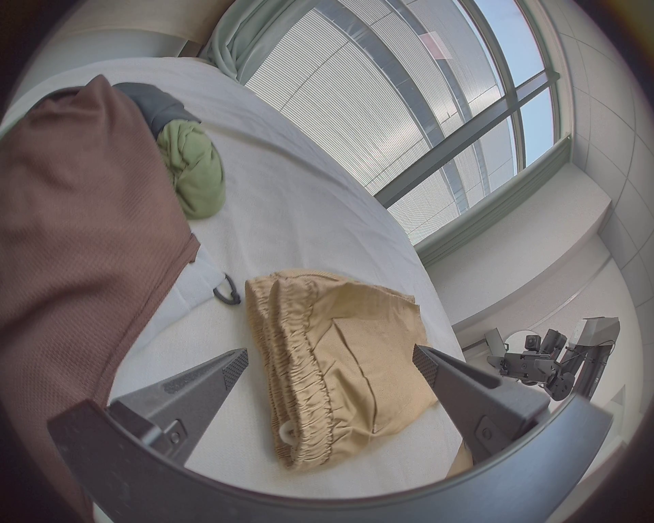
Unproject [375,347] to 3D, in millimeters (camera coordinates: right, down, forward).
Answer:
(64, 111, 209)

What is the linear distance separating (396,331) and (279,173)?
388mm

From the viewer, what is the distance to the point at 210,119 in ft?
0.799

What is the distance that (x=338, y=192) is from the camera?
0.561 metres

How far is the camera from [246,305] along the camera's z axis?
0.152 meters

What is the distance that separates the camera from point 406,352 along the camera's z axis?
282 mm

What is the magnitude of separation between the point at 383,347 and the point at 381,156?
1357 mm

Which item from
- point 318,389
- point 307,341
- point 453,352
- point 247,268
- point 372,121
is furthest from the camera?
point 372,121

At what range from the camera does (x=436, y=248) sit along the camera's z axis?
176.7 centimetres

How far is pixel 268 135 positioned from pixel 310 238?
360mm

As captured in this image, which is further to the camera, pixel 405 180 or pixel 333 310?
pixel 405 180

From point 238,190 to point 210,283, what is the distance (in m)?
0.153

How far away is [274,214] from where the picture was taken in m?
0.254

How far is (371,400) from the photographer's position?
0.125m

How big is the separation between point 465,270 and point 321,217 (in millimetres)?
2081

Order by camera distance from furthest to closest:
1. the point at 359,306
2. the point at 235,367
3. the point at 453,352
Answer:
the point at 453,352, the point at 359,306, the point at 235,367

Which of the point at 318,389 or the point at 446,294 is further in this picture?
the point at 446,294

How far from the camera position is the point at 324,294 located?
14.1cm

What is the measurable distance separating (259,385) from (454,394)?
5.23 inches

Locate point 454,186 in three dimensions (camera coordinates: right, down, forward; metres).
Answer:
(1.189, -0.698, 1.340)

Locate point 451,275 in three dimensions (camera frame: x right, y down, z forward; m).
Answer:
(1.453, 0.167, 1.787)

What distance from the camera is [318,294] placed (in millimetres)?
137

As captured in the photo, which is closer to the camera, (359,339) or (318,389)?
(318,389)
